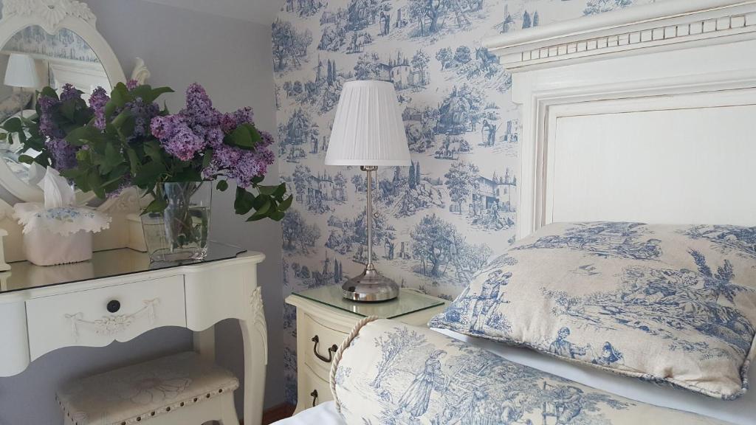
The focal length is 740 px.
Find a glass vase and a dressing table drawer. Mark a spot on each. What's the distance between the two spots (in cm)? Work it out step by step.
Glass vase: pixel (179, 222), depth ≈ 167.0 cm
Dressing table drawer: pixel (103, 314), depth ≈ 157.9 cm
Difference in the image plane ≈ 23.7 cm
Depth difference = 167.0 - 157.9 = 9.1 cm
Total distance = √(difference in the image plane² + depth difference²) = √(23.7² + 9.1²) = 25.4 cm
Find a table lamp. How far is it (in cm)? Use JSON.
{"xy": [368, 150], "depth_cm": 163.5}
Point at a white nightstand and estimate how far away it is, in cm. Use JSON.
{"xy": [336, 327], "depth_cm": 168.6}
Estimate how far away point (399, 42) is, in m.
1.859
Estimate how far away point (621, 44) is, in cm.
137.3
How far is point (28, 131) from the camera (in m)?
1.763
